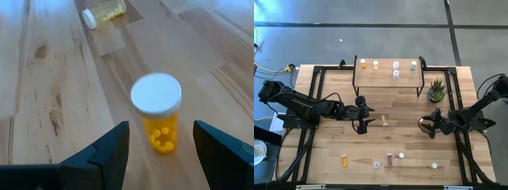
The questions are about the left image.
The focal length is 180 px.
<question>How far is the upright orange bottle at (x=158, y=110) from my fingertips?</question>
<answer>1.1 in</answer>
